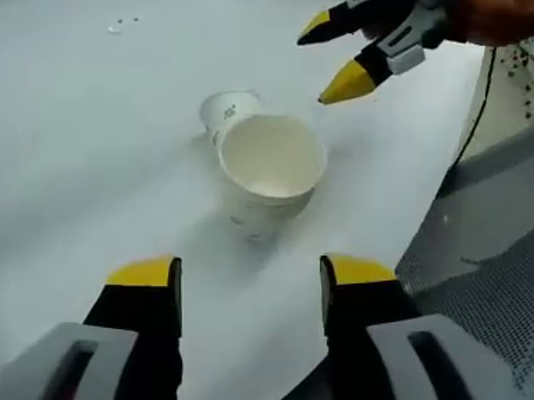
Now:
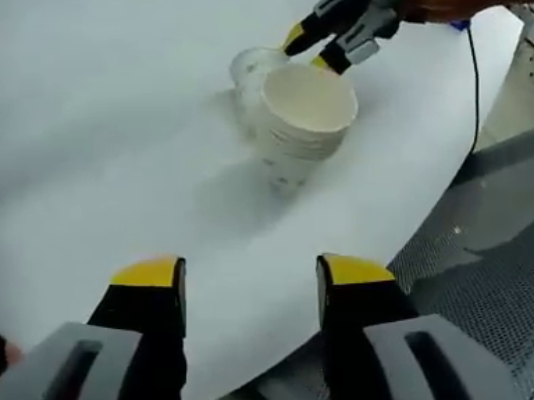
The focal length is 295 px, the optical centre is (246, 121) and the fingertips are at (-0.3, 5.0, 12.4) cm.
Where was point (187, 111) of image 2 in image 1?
[161, 159]
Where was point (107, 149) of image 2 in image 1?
[81, 208]
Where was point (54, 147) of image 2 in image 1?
[28, 210]
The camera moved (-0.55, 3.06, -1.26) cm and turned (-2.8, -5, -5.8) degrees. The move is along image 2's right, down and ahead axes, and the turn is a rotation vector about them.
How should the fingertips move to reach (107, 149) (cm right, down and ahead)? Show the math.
Match in image 1: (81, 208)
Lens distortion: too large to triangulate
Depth by eye ≈ 29.1 cm
Right of the camera ≈ -14.9 cm
Down from the camera ≈ 3.0 cm
Offset = (right, down, depth) − fingertips = (-14.9, 3.0, 29.1) − (-0.3, 5.0, 12.4) = (-14.6, -2.0, 16.7) cm
If I closed now, would that point be between the fingertips? no
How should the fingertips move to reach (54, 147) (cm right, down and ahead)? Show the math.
Match in image 1: (28, 210)
Lens distortion: too large to triangulate
Depth by eye ≈ 28.2 cm
Right of the camera ≈ -21.8 cm
Down from the camera ≈ 3.0 cm
Offset = (right, down, depth) − fingertips = (-21.8, 3.0, 28.2) − (-0.3, 5.0, 12.4) = (-21.5, -2.0, 15.8) cm
If I closed now, would that point be between the fingertips? no
